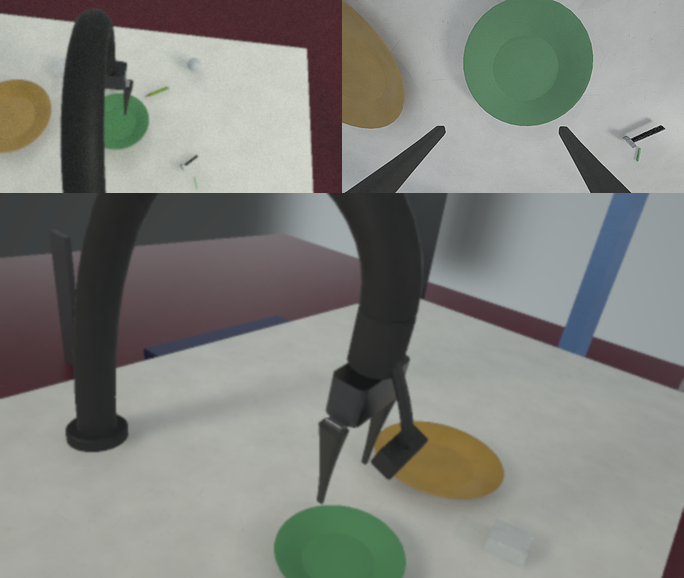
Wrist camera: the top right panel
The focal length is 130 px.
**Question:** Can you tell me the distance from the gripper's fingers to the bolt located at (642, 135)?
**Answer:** The gap between the jaw tips and the bolt located at (642, 135) is about 24.3 cm.

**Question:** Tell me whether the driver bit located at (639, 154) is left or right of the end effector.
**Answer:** Compared with the jaws, the driver bit located at (639, 154) is off to the right.

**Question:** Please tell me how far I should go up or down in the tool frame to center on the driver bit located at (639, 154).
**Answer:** In the gripper's frame, the driver bit located at (639, 154)'s up/down displacement from the approach line is 11.5 cm down.

